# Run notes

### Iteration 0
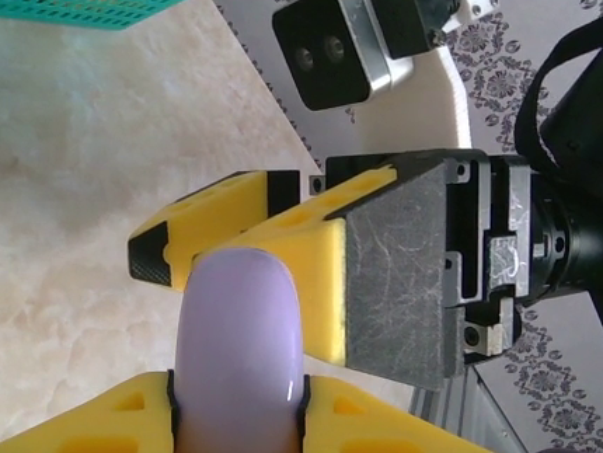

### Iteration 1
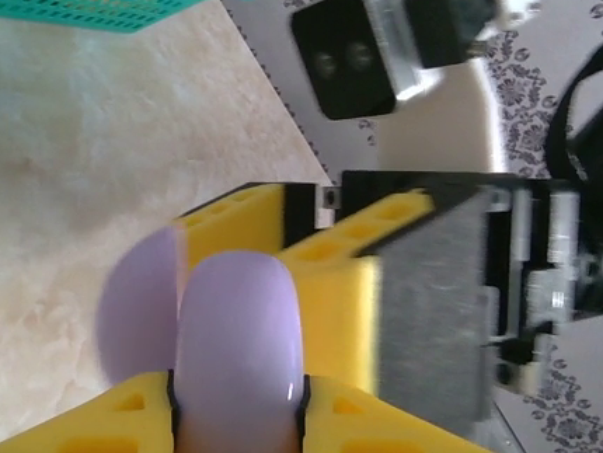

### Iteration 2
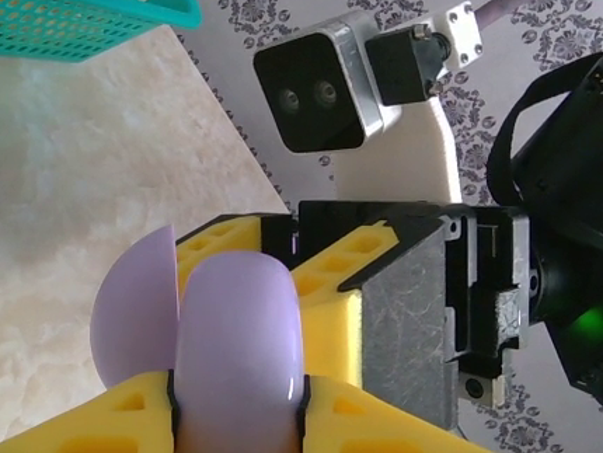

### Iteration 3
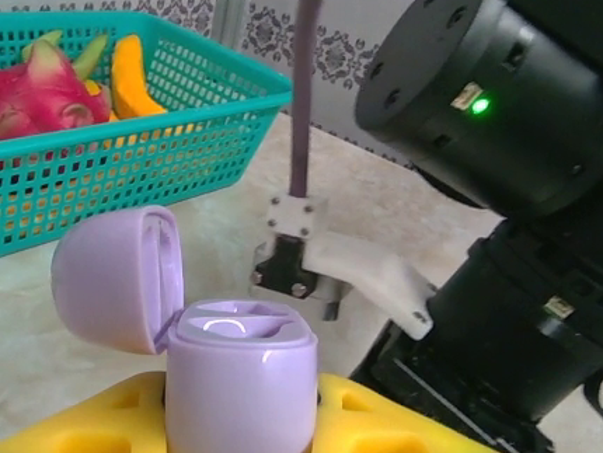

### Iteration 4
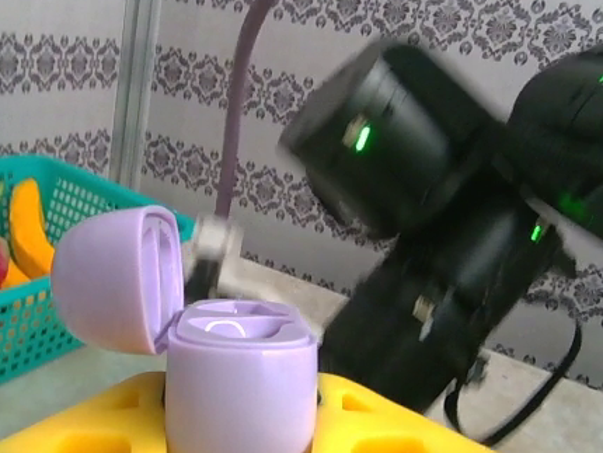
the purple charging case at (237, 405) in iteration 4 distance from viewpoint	6.8 cm.
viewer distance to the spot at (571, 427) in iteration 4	54.4 cm.
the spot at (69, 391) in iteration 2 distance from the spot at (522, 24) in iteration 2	57.2 cm.
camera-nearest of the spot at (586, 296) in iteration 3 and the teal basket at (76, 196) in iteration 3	The spot at (586, 296) in iteration 3.
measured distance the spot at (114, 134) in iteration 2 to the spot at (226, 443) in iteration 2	40.0 cm.
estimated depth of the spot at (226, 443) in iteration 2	7.9 cm.
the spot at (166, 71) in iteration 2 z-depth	56.2 cm.
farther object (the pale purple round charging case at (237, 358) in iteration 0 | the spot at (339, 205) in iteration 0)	The spot at (339, 205) in iteration 0.
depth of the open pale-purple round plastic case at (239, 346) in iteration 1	8.0 cm.
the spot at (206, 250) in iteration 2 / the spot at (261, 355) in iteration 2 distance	10.5 cm.
